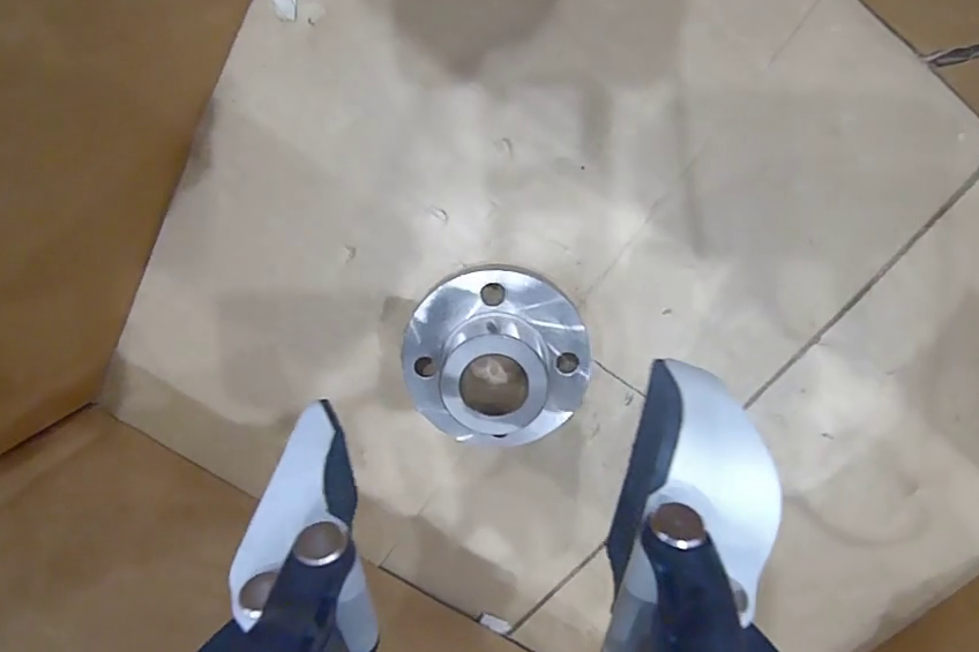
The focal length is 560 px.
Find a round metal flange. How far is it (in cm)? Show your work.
Pixel: (497, 364)
Opposite edges: (402, 356), (590, 356)
Apparent size = 590 − 402 = 188 px
Actual size ≈ 5.7 cm
Depth = focal length × actual size / apparent size = 560 × 5.7 / 188 = 17.0 cm
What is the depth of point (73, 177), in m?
0.119
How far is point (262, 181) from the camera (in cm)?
16.1
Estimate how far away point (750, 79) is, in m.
0.139
